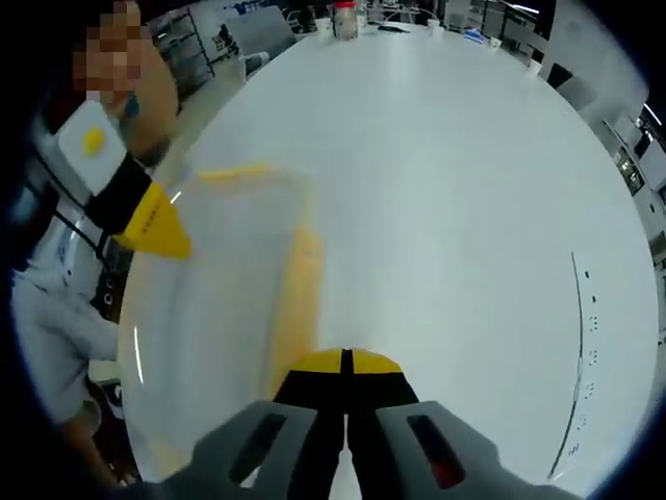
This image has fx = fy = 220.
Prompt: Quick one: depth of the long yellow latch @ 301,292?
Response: about 0.170 m

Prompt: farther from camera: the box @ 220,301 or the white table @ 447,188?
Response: the white table

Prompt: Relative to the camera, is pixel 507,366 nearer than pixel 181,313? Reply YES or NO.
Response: YES

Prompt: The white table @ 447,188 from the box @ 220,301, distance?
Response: about 0.244 m

